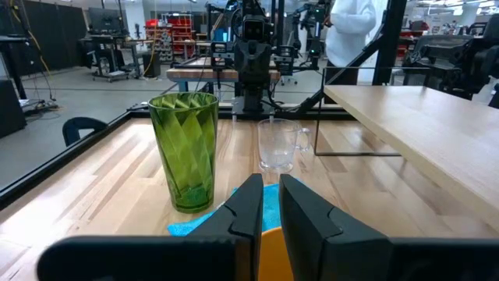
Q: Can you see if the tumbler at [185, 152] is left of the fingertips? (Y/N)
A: Y.
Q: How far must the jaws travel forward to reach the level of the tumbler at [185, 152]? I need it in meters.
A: 0.206 meters.
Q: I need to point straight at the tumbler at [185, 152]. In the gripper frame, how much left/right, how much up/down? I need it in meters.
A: 0.096 meters to the left, 0.068 meters down.
